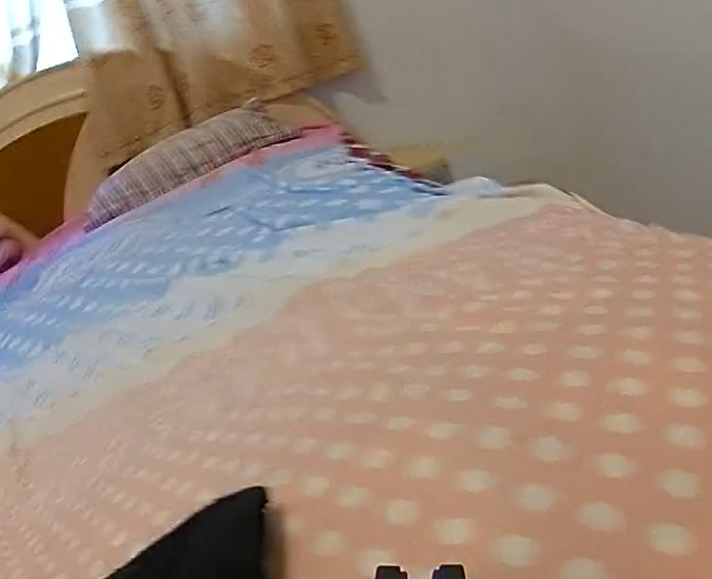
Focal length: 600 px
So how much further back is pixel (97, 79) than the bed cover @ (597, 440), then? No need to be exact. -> Roughly 58 inches.
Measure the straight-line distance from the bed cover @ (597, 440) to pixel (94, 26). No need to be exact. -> Roughly 75 inches.
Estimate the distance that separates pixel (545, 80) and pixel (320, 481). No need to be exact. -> Roughly 65 inches.
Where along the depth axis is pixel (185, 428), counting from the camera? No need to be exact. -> Roughly 13 inches.
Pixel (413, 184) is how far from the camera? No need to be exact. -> Roughly 31 inches.
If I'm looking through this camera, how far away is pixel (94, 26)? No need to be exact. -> Roughly 63 inches.
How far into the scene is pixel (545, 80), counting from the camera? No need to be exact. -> Roughly 63 inches.
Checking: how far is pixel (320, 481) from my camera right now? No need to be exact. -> Roughly 9 inches.
